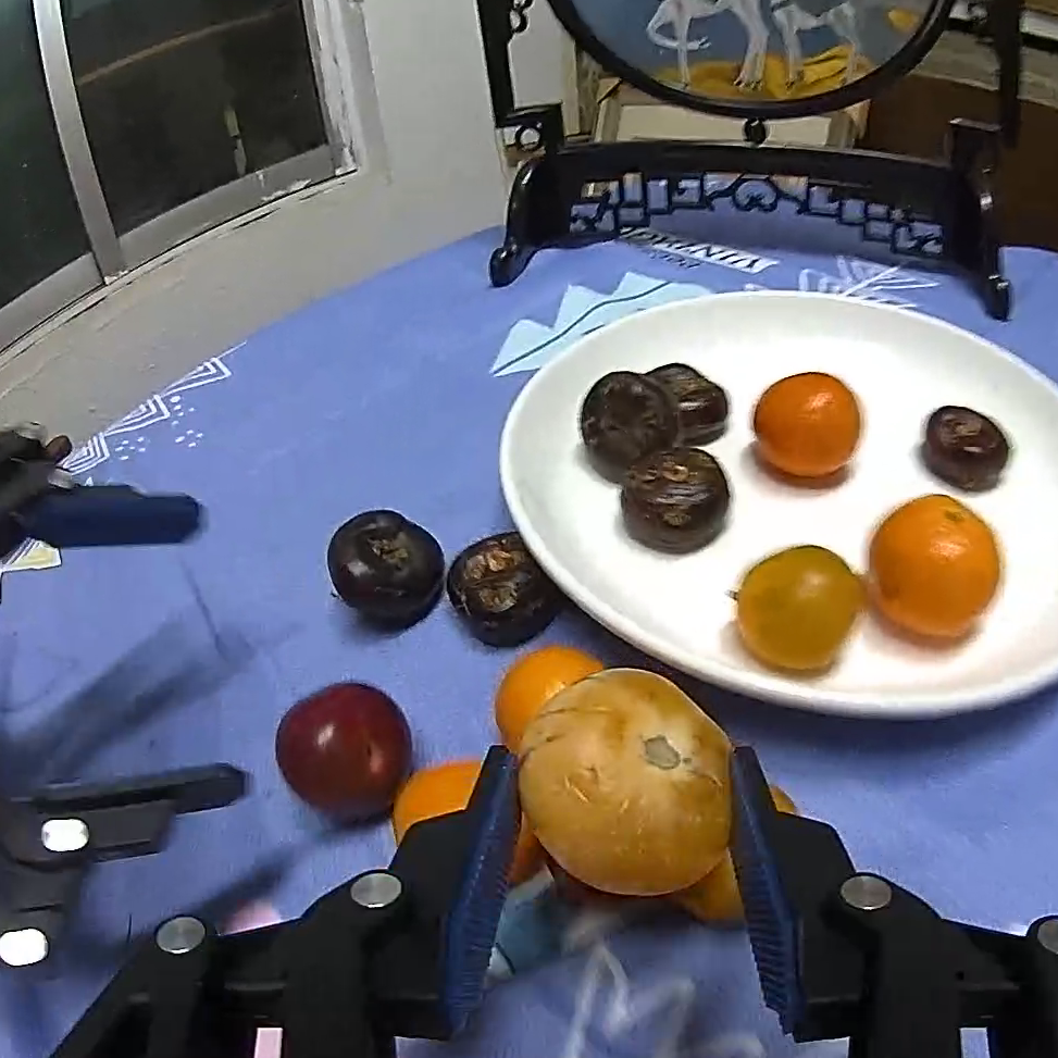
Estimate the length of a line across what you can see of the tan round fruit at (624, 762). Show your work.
Actual span ≈ 4.3 cm
Endpoints: (624, 669), (624, 896)
Apparent span = 896 - 669 = 227 px
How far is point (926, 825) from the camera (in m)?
0.17
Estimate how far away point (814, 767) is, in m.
0.19
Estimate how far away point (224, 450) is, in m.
0.34
